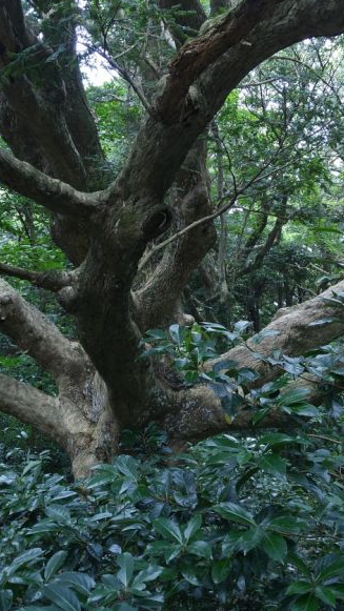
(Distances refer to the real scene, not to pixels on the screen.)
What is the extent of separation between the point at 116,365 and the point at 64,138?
194 centimetres

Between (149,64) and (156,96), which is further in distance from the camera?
(149,64)

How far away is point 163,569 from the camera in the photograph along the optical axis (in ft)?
4.26

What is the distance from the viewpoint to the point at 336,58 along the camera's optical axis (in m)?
8.73

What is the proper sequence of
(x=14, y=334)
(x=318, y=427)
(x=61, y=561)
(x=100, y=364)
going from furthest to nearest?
(x=14, y=334) → (x=100, y=364) → (x=318, y=427) → (x=61, y=561)

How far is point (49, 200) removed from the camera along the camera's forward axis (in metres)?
3.19

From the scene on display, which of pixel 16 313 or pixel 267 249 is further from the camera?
pixel 267 249

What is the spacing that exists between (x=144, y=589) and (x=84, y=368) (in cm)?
335

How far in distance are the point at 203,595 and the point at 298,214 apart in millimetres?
4276

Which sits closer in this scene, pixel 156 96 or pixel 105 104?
pixel 156 96

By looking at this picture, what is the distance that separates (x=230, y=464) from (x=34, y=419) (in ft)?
10.7

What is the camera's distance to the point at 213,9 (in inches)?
219

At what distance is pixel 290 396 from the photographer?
1.42 meters

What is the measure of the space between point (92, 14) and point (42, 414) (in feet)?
9.30

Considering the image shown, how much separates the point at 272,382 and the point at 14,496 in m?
0.83

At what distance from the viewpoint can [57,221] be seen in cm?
481

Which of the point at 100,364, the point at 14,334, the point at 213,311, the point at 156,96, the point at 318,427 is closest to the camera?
the point at 318,427

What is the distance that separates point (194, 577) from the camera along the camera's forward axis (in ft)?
4.24

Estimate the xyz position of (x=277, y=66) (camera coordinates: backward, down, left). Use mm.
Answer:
(-5990, -2553, -1127)

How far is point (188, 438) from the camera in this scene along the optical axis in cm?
419

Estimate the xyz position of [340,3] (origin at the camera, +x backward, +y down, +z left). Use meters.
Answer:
(-3.27, -1.77, -0.99)

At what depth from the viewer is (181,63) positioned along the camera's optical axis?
251 cm

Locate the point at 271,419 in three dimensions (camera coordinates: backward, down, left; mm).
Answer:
(-1710, 323, -287)
